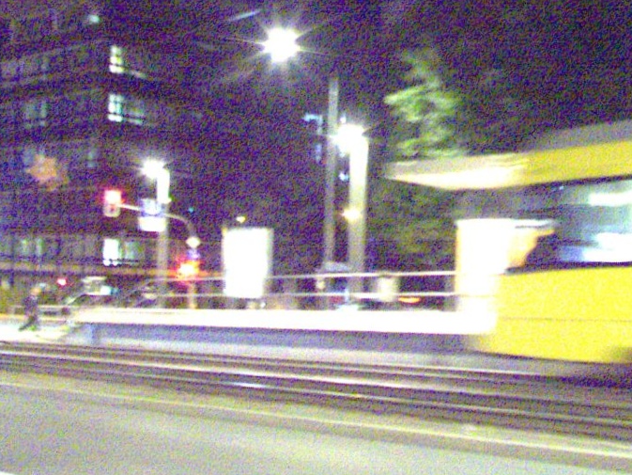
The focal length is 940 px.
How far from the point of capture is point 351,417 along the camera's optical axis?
10.6 metres

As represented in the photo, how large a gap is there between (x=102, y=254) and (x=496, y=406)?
67.4 m

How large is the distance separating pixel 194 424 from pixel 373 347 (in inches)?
414

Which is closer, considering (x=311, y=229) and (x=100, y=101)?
(x=311, y=229)

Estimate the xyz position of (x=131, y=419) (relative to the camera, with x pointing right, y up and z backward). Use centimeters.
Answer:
(-207, -199, -1058)

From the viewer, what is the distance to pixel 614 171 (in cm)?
1261

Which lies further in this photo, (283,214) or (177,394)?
(283,214)

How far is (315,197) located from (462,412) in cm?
4230

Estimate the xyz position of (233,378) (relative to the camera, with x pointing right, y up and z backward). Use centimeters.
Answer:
(-138, -233, -1586)

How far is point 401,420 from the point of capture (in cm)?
1057

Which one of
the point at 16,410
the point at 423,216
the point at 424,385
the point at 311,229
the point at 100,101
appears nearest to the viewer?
the point at 16,410

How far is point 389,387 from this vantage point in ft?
49.1

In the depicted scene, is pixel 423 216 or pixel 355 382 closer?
pixel 355 382

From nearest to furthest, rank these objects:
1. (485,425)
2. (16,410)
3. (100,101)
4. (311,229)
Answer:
(485,425) < (16,410) < (311,229) < (100,101)

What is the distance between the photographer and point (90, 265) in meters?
76.3

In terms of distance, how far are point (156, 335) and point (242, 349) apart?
12.5 ft

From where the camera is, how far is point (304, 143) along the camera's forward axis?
53.4 meters

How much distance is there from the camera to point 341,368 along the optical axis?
747 inches

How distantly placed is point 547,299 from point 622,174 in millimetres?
2007

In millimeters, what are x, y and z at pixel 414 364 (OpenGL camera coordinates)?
(2083, -2571, -19411)

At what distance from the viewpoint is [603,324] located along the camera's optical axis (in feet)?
41.2

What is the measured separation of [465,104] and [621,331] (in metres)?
21.0

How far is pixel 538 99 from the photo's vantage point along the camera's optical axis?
3160cm
